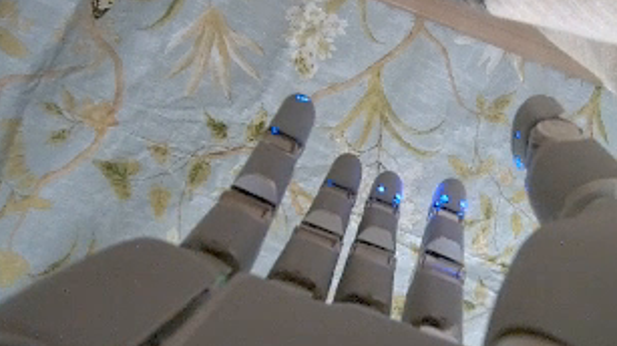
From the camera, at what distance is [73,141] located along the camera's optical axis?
603 mm

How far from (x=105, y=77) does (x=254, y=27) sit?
183 mm

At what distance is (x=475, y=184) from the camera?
0.545 metres

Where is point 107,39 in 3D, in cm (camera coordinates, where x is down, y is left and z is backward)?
(-14.4, 22.7, -59.9)

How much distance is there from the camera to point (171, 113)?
590 mm

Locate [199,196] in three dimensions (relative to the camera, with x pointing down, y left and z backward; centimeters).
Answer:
(2.8, 12.5, -58.3)

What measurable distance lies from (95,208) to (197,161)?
5.13 inches

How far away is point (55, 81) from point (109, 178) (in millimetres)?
120

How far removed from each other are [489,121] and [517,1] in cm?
39.7

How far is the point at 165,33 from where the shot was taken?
0.591m

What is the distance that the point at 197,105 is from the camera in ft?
1.924

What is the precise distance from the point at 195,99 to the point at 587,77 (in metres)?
0.491

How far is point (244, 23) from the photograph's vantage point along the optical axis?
0.580m

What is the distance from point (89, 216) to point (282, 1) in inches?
13.12

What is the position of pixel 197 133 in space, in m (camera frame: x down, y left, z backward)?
(-0.042, 0.126, -0.585)

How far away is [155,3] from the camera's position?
1.944 feet

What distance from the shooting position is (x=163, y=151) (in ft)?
1.938

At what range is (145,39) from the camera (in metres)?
0.594
